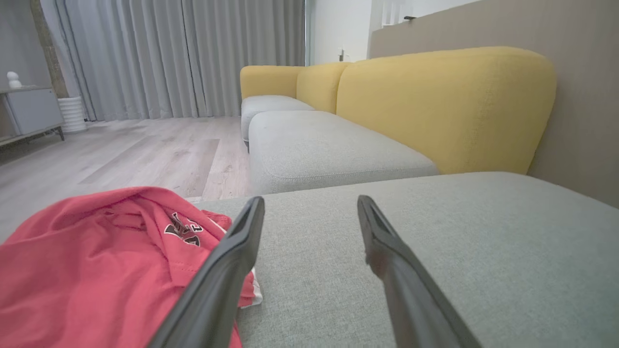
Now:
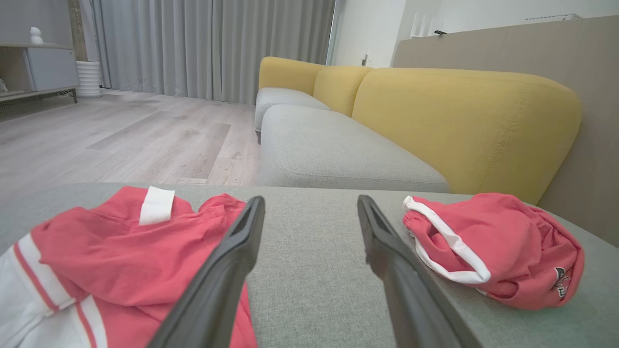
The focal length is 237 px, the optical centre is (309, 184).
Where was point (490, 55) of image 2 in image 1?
[460, 33]
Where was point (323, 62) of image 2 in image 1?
[302, 63]
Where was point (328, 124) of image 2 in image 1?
[312, 125]
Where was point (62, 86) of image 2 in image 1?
[47, 126]
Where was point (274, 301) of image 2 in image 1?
[260, 307]
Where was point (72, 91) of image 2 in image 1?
[58, 129]
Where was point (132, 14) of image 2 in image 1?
[106, 44]
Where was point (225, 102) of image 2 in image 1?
[211, 117]
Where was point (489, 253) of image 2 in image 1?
moved
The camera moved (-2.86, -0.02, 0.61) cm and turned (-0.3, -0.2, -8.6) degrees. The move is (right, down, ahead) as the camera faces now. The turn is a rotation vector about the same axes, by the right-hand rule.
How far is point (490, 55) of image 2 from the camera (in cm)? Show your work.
Match in image 1: (460, 33)
Lens distortion: too large to triangulate
Estimated depth: about 99.5 cm
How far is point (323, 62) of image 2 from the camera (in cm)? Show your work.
Match in image 1: (302, 63)
Lens distortion: small
With the camera's turn undone = (302, 63) rotated by (0.3, 0.2, 8.6) degrees = (321, 62)
Shift in x = 321 - 323 = -2 px, too small to triangulate
Estimated depth: about 339.3 cm
